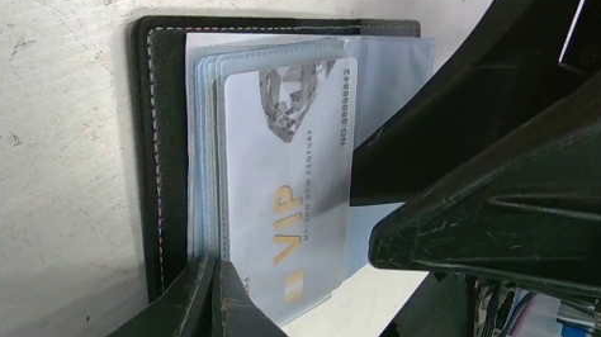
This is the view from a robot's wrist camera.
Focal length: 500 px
### Within the frame, could more equal-width items be lined up side by side to the left of the card holder @ (157, 36) than to its right?
no

### Turning the picture 90 degrees clockwise into portrait, which half would hold the card holder @ (157, 36), the top or bottom?
top

